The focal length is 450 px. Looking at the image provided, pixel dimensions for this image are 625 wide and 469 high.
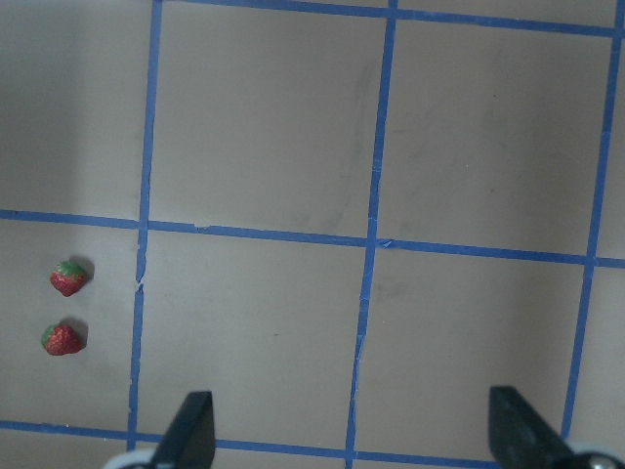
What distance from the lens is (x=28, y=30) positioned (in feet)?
1.536

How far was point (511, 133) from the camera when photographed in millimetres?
476

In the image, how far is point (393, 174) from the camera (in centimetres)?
48.0

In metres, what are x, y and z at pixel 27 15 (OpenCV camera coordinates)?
(-0.297, -0.230, 0.467)

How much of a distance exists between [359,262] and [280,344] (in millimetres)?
124

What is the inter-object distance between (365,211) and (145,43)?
28.8 centimetres

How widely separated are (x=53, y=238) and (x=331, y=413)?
35.7cm

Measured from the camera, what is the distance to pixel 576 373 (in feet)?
1.631

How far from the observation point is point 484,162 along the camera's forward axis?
0.479 meters

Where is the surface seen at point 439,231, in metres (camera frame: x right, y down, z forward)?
(0.135, -0.006, 0.485)

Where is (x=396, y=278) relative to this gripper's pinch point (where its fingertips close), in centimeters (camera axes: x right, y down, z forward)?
(7.7, -1.2, 32.9)

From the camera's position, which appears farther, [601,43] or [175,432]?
[601,43]

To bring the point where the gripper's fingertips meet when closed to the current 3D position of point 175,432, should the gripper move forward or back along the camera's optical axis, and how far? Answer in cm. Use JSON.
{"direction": "back", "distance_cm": 4.1}

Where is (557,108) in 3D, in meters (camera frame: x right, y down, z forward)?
(0.255, -0.133, 0.474)

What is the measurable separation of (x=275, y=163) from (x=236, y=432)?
0.982 feet

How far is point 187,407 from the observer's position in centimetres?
13.3

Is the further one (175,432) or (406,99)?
(406,99)

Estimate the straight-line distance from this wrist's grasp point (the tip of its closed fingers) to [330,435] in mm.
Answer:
380

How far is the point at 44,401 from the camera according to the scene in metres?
0.501

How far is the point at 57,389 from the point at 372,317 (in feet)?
1.173

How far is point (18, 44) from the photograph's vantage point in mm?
469

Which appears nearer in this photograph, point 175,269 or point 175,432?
point 175,432

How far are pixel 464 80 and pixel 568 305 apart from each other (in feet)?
0.874

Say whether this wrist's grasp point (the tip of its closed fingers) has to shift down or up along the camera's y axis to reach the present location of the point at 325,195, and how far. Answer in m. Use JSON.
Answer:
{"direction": "up", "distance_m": 0.101}

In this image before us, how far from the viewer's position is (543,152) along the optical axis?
478 mm
